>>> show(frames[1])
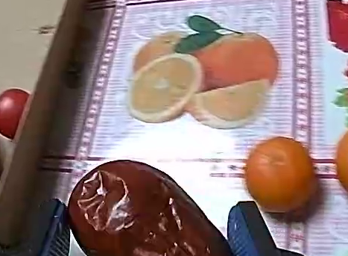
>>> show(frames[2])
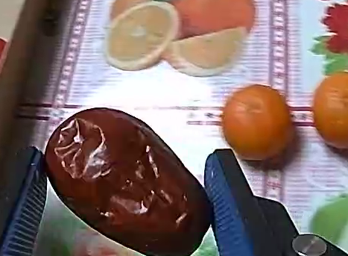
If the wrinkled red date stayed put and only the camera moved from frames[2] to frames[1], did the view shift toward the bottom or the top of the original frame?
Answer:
the top
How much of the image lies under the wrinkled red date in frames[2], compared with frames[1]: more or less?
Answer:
more
